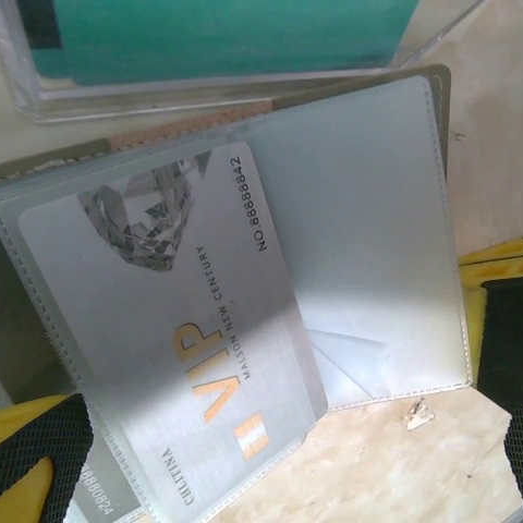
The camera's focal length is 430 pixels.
[INFO] the teal card located at (216,37) ahead of fingertips along the gripper's pointing direction: 40 millimetres
[INFO] the silver-grey VIP card located at (172,328) ahead of fingertips along the gripper's pointing direction: 15 millimetres
[INFO] fingertip-to-teal card located at (216,37) lateral offset: left 19 millimetres
[INFO] Cam-frame gripper up/down to face the teal card located at (216,37): up
